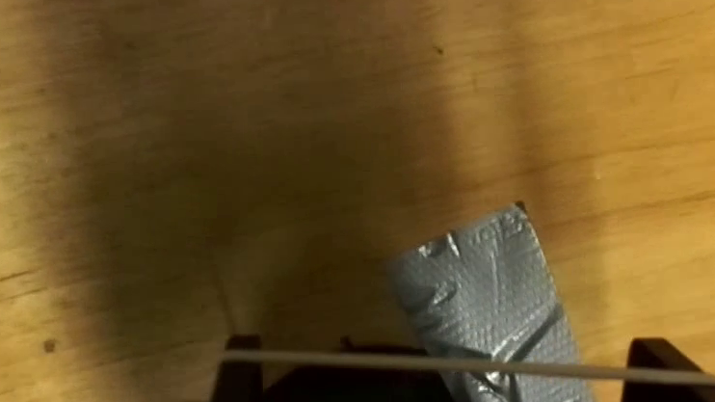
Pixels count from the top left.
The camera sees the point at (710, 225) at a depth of 24 centimetres.
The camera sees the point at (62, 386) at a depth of 21 centimetres.
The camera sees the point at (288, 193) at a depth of 22 centimetres.
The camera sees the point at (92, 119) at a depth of 20 centimetres.
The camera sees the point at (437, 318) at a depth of 23 centimetres.
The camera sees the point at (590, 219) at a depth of 23 centimetres.
